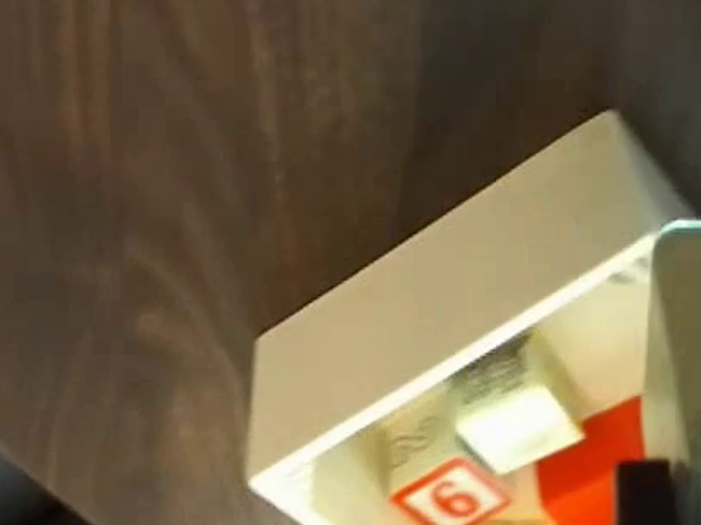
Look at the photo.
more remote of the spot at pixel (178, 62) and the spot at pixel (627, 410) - The spot at pixel (627, 410)
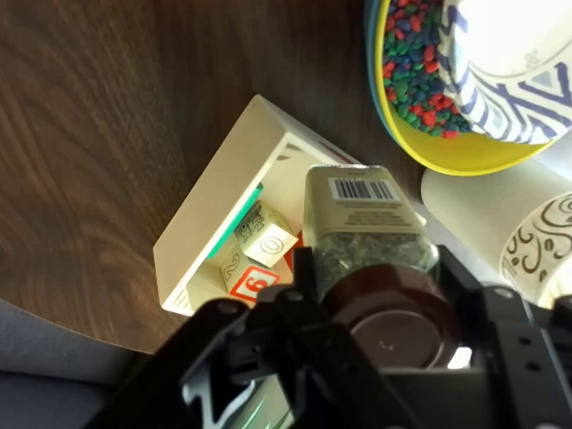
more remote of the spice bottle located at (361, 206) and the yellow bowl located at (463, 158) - The yellow bowl
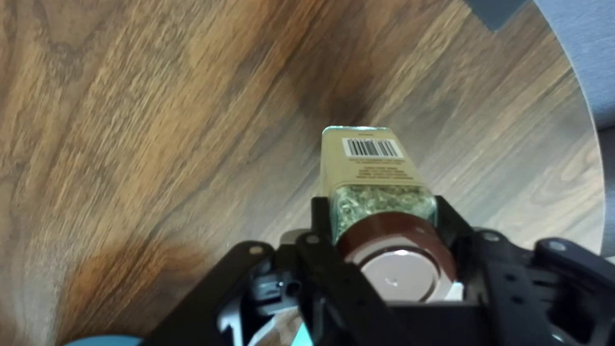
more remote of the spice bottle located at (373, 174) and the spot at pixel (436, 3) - The spot at pixel (436, 3)
